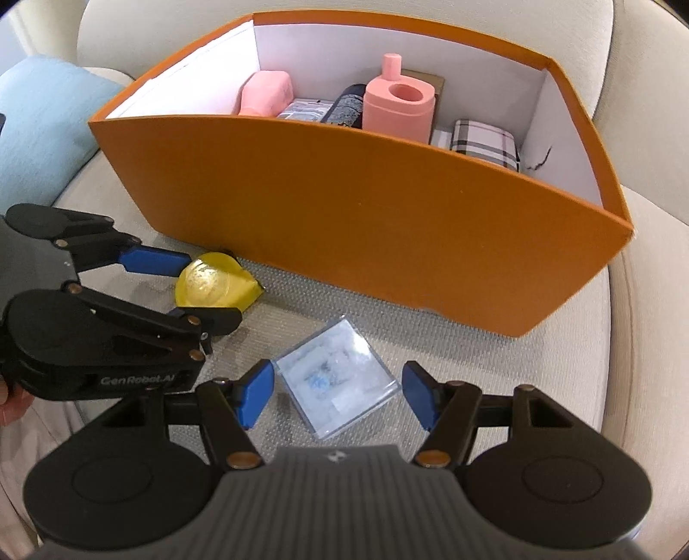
The point at (107, 170) is it farther from camera than the point at (203, 248)? Format: JSON
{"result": true}
Can you see whether the point at (183, 150) or the point at (88, 317) is farther from the camera? Format: JSON
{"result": "point at (183, 150)"}
Length of the straight line joining the point at (337, 43) and the point at (88, 317)? Answer in cm. Round it. Format: JSON
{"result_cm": 29}
closest to cam between the point at (550, 408) and the point at (337, 43)? Format: JSON
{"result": "point at (550, 408)"}
If I drew a straight line from the point at (107, 170) to the point at (183, 150), how long would it be? Answer in cm. Round it. Format: JSON
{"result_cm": 27}
Camera-to-point at (550, 182) range? Answer in cm. Round it. Format: JSON
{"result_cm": 17}
Not the pixel distance, the real one: how far is the point at (550, 408) from the point at (203, 248)? Answer in cm. Round it. Format: JSON
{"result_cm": 24}
